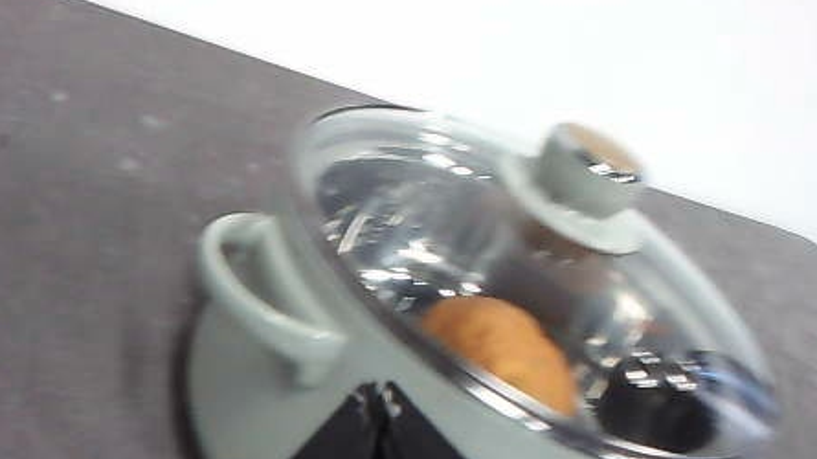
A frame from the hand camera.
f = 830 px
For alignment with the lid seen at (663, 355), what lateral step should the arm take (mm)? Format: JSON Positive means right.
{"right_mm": 144}
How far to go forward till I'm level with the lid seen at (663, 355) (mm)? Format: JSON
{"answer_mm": 259}
